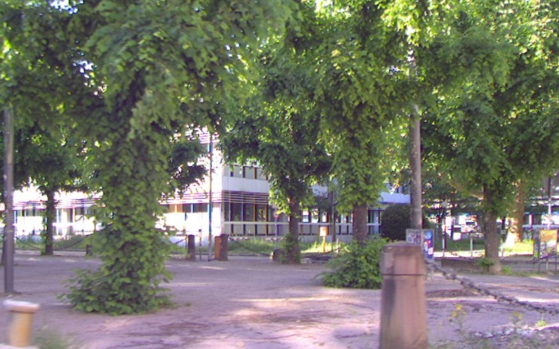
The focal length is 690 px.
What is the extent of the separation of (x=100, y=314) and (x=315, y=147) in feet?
48.9

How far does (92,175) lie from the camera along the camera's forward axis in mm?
10937

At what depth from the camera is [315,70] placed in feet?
50.2

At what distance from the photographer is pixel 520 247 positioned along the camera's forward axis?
38101 millimetres

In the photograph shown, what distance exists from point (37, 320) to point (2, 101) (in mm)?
3743

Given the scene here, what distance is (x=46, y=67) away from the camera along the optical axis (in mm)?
11070

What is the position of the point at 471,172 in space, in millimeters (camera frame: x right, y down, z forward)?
(5040, -38, 19386)

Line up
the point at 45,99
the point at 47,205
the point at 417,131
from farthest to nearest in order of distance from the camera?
the point at 47,205 → the point at 417,131 → the point at 45,99

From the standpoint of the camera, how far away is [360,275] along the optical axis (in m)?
15.0

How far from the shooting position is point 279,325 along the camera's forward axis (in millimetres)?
8674

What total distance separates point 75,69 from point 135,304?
3.97m

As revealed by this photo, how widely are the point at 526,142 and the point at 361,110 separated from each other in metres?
6.83

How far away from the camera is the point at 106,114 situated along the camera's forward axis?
10.6 metres

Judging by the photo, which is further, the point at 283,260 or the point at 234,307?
the point at 283,260

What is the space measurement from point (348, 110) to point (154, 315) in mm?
7796

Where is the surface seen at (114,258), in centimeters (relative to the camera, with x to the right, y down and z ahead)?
(-254, 125, 1032)

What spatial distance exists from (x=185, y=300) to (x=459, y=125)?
1176 cm

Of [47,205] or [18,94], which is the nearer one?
[18,94]

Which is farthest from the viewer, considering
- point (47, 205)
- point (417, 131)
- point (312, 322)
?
point (47, 205)

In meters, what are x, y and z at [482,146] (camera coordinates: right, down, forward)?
(5.20, -0.68, 19.09)

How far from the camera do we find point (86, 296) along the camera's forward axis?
1011 cm

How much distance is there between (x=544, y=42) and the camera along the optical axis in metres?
19.4
